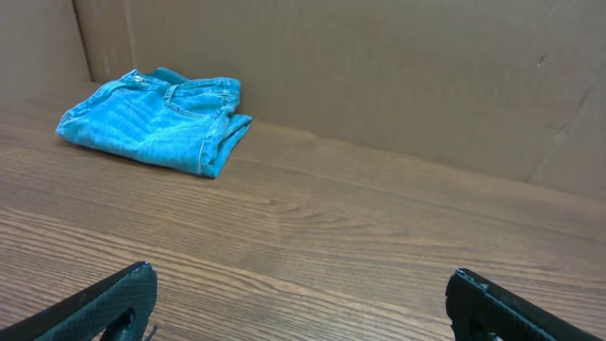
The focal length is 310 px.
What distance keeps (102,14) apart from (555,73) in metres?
0.82

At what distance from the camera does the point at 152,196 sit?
1.234 ft

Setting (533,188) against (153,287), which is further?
(533,188)

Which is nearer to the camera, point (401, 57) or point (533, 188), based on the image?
point (401, 57)

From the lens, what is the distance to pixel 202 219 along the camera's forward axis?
0.36 metres

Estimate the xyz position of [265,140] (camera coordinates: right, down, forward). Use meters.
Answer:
(-0.071, -0.056, 0.558)

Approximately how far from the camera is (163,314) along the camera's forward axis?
250mm

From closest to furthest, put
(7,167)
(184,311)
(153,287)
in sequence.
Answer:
1. (153,287)
2. (184,311)
3. (7,167)

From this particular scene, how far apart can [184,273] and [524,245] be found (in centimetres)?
43.5

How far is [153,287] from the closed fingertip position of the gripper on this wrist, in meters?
0.05

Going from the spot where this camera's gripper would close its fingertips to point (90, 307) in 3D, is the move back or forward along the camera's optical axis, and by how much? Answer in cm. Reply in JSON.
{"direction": "back", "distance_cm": 2.9}

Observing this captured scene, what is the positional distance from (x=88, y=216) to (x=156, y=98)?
0.26 meters

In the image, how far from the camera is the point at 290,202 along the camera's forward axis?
1.358 feet

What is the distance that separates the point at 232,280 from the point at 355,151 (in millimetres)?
369

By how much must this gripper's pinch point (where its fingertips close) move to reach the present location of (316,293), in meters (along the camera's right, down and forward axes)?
(0.012, 0.083, 0.199)

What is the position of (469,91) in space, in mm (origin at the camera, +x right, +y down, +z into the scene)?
(289, -141, 537)

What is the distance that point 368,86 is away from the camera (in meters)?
0.56

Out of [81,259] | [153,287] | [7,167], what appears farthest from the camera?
[7,167]

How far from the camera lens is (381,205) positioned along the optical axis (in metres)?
0.45

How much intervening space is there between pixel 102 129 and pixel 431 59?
52.2 cm

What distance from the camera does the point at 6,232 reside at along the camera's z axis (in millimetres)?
293

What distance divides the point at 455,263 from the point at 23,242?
454 millimetres

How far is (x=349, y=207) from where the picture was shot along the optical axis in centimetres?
42.5

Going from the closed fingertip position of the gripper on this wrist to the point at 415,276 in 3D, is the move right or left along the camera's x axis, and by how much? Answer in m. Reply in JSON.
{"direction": "right", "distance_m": 0.122}

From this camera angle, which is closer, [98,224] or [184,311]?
[184,311]

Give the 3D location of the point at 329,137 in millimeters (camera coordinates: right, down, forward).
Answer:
(51, -67, 619)

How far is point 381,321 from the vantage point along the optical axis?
11.01 inches
